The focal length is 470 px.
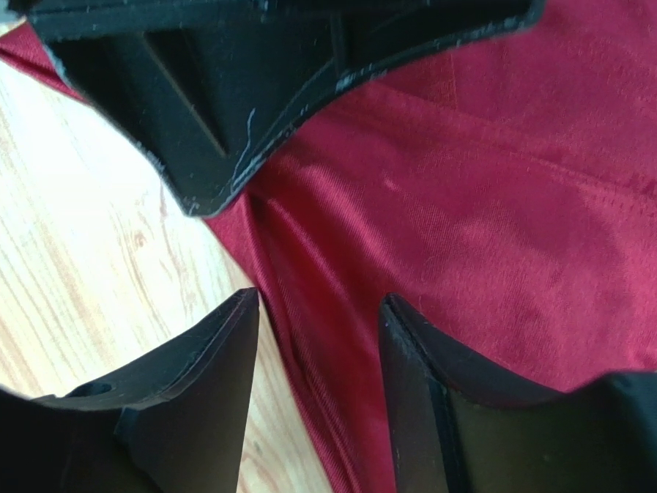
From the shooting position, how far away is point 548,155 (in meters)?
0.179

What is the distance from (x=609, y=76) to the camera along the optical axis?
0.584 ft

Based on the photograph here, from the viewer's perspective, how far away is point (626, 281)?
18.5 centimetres

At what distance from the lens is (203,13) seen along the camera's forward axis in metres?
0.086

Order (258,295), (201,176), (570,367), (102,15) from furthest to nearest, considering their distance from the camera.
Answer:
1. (570,367)
2. (258,295)
3. (201,176)
4. (102,15)

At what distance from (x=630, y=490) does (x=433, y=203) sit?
0.149 m

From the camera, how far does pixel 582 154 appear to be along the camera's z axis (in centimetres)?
18.0

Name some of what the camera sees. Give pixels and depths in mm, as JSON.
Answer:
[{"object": "napkin", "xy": [537, 228], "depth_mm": 181}]

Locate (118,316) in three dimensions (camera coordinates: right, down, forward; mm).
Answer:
(-79, 26, 175)

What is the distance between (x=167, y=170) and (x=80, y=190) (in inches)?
1.98

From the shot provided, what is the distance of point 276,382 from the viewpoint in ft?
0.592

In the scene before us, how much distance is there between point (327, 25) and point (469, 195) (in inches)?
3.89

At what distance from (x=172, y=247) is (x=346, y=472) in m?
0.110

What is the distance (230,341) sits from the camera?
0.106 meters

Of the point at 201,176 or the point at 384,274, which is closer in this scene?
the point at 201,176

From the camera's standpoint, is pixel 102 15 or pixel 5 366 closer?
pixel 102 15

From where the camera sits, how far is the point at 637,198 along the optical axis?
18.3 cm

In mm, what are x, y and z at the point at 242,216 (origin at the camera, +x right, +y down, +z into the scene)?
(-31, -11, 173)
